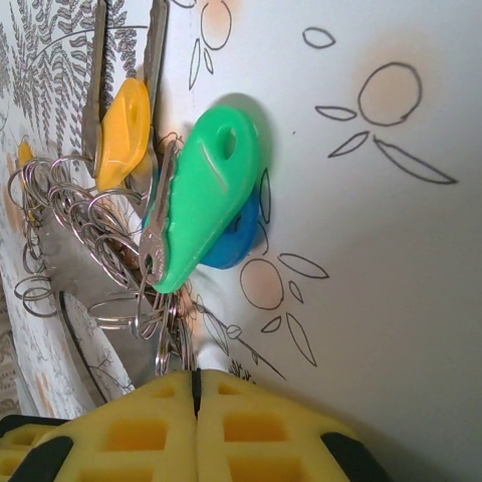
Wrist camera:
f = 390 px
In the camera image, which side of the yellow key at (123, 130) is the gripper on: left or right?
Answer:
Right.
Given the yellow key at (123, 130), is the blue key at (239, 245) left or right of it in the image?
Answer:
Right.
Is it more than 30 millimeters in a straight line from the gripper's fingertips to the green key at (203, 192)? Answer yes or no.
Answer:
Yes.
Picture-wise, does getting the blue key at (239, 245) to the yellow key at (123, 130) require moving it down or up?
Answer:
Up.
